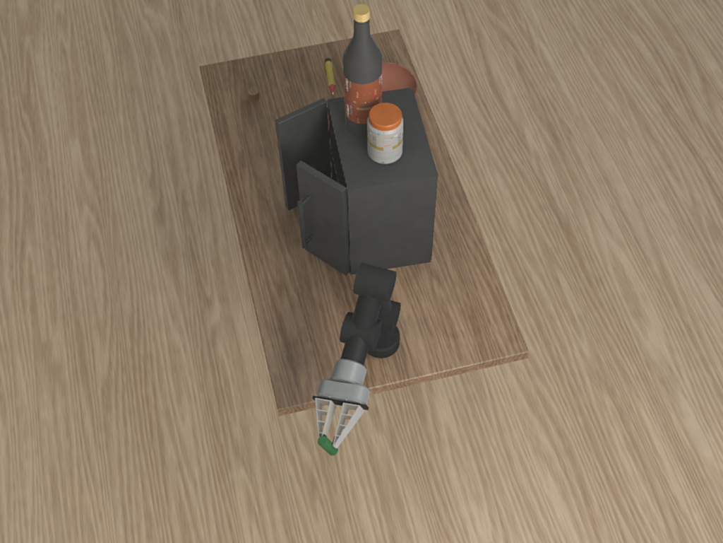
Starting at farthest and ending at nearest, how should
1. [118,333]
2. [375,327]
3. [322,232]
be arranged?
[118,333] → [322,232] → [375,327]

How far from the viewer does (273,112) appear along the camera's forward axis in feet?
8.235

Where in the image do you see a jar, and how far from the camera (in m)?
[385, 133], 1.942 m

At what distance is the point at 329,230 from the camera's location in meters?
2.125

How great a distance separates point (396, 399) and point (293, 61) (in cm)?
98.9

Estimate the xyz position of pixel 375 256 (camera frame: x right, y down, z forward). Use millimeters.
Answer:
(30, -33, 2183)

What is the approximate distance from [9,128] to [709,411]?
8.137 feet

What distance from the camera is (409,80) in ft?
8.296

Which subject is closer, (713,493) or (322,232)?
(322,232)

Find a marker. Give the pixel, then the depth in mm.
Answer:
(330,74), 2559 mm

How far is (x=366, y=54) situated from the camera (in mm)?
1894

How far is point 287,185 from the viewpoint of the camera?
225.6 cm

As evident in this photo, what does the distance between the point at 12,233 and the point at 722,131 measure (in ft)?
7.884

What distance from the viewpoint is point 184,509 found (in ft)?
8.843

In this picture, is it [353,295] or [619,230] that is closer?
[353,295]

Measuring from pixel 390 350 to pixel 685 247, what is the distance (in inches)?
58.02

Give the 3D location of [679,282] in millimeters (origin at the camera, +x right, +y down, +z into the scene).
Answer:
(981, 34, 3091)

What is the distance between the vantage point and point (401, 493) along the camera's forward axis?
2.713 metres

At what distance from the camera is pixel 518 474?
8.987 feet
